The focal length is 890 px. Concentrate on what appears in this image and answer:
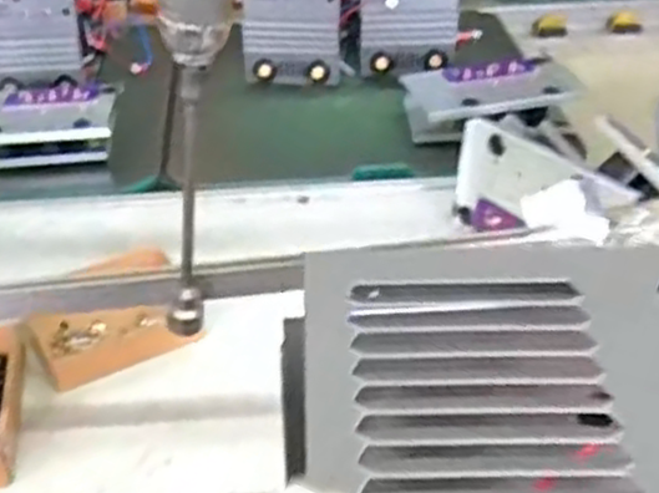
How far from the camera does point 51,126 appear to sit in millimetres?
1317

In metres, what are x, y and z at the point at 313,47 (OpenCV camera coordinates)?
(-0.026, -0.322, 1.440)

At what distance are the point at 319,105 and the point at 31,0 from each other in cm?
48.3

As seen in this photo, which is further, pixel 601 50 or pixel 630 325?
pixel 601 50

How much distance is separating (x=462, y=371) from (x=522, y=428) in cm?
2.5

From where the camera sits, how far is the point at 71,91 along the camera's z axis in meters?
1.337

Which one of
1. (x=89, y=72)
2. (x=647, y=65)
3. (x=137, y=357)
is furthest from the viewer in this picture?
(x=647, y=65)

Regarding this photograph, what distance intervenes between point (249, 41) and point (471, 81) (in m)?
0.363

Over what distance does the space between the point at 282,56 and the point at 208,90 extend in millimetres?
134

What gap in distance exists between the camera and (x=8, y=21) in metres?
1.355

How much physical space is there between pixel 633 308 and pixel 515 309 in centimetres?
3.6

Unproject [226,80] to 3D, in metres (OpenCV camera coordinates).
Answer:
(-0.172, -0.276, 1.471)

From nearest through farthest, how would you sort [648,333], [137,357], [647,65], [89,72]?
[648,333]
[137,357]
[89,72]
[647,65]

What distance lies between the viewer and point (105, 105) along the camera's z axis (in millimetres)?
1317

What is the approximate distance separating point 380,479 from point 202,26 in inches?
12.57

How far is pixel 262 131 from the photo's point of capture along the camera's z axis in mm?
1508

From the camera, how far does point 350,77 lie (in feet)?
4.851

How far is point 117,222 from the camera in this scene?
1240mm

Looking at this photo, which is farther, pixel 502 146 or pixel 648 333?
pixel 502 146

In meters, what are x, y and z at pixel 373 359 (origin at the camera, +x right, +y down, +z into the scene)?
(0.013, 0.034, 0.273)

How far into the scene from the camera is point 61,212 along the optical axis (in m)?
1.259

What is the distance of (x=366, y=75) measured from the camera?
1482 millimetres

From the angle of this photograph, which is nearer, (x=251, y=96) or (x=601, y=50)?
(x=251, y=96)
